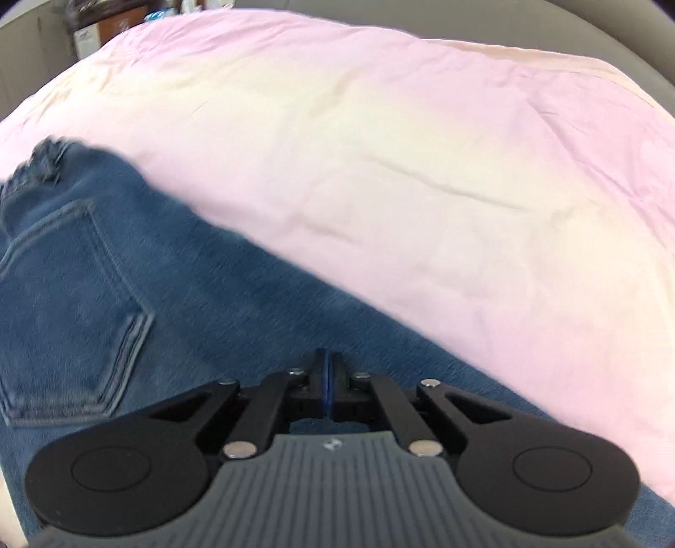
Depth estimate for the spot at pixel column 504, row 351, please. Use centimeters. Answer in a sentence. The depth of the spot at pixel column 504, row 351 is 15.4 centimeters.
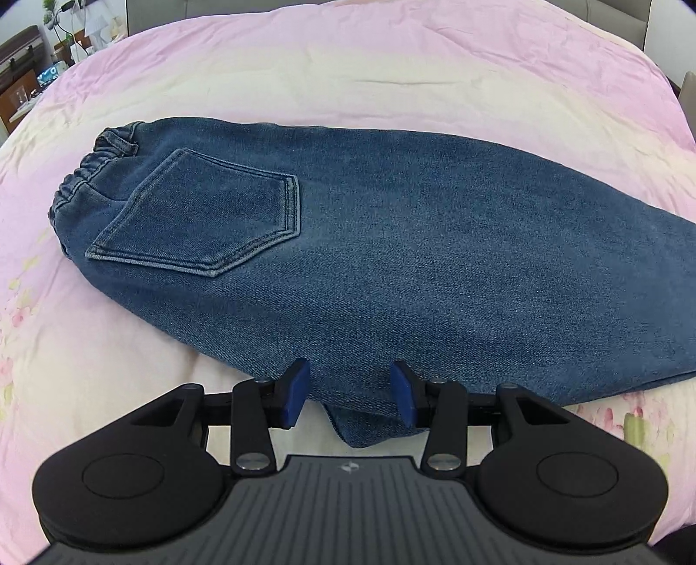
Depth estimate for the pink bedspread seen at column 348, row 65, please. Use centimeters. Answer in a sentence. The depth of the pink bedspread seen at column 348, row 65 is 38.2 centimeters.
